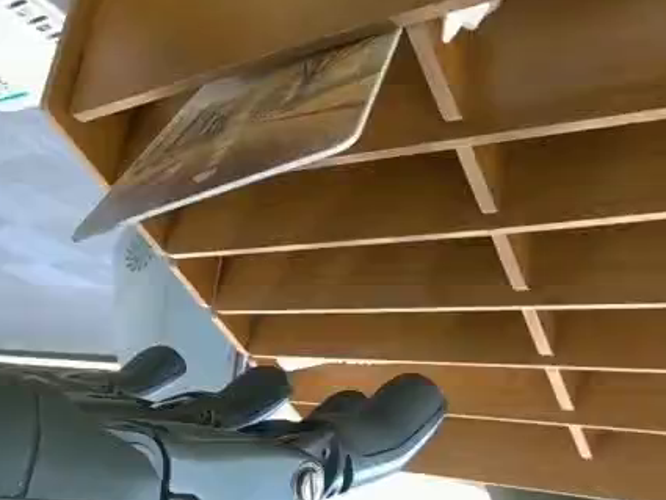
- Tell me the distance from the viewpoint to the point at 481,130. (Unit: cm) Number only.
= 13.6
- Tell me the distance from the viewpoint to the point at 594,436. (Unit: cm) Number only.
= 23.4
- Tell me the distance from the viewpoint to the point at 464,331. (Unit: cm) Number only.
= 21.6
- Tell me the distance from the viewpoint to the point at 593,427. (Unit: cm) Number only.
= 20.9
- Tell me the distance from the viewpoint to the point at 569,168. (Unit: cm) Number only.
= 15.1
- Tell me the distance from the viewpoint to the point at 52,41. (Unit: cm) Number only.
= 20.9
